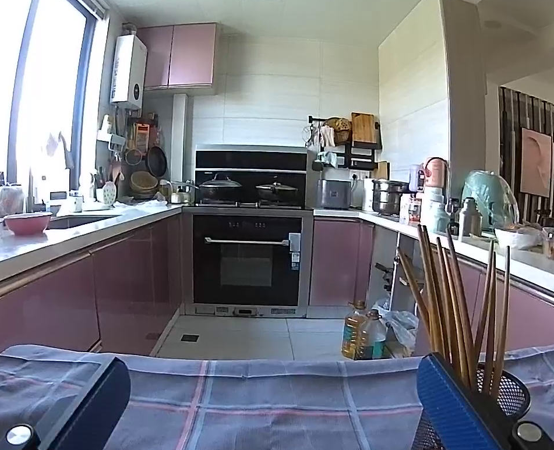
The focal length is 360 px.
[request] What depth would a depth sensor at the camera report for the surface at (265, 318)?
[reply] Its depth is about 2.45 m.
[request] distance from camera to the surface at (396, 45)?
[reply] Roughly 2.41 m from the viewpoint.
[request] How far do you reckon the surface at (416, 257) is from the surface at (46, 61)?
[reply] They're about 2.25 m apart.
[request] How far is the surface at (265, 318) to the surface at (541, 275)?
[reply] Looks like 1.98 m.
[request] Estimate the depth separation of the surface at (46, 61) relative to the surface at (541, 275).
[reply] Approximately 0.89 m.
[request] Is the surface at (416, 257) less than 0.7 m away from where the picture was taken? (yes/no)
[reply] No.
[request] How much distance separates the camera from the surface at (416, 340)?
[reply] It's about 1.47 m away.
